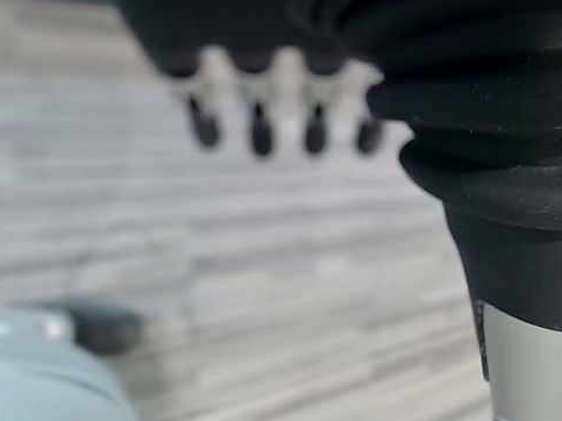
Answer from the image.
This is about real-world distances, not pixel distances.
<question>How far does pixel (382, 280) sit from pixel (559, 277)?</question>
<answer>0.643 meters.</answer>
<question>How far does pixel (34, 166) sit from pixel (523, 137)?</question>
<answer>0.615 meters.</answer>
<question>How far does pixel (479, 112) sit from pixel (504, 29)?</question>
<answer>0.013 meters.</answer>
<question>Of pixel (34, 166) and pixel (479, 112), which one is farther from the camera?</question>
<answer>Pixel (34, 166).</answer>
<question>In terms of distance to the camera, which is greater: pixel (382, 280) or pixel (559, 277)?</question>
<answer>Pixel (382, 280).</answer>
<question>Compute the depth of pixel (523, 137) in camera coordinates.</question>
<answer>0.065 meters.</answer>
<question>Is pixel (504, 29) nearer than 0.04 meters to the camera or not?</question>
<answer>No.</answer>
